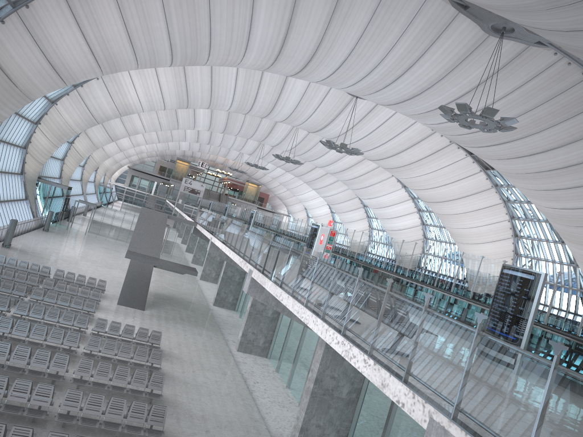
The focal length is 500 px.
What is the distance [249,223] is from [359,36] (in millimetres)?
13887

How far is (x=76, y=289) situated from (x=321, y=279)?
1844 centimetres

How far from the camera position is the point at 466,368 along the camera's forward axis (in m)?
4.84

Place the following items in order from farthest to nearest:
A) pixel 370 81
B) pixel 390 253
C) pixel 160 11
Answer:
1. pixel 370 81
2. pixel 160 11
3. pixel 390 253

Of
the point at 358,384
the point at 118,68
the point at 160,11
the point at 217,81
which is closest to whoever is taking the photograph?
the point at 358,384

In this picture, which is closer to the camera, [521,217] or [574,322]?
[574,322]

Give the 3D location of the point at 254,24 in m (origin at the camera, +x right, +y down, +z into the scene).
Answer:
(-1.97, -10.45, 27.15)

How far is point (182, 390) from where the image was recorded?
17.2 m

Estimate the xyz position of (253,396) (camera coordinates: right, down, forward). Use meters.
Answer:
(-1.42, 6.69, 18.91)

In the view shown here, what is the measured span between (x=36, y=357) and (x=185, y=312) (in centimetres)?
1468

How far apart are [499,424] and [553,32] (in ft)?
75.3

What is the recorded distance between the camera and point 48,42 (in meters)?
25.2

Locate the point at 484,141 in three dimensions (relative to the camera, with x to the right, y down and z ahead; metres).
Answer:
(13.84, -5.48, 36.15)

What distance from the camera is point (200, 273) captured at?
4415cm

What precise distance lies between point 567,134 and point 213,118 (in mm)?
42078

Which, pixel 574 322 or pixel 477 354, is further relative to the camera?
pixel 574 322

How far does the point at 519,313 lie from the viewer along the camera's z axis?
9130 millimetres

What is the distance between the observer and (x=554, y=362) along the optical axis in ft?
12.9

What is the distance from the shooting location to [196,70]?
42.4 m

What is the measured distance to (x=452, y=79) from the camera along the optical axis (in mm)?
30275

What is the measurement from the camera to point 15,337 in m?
17.5

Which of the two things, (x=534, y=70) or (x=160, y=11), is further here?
(x=534, y=70)

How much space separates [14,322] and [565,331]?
18.1 metres
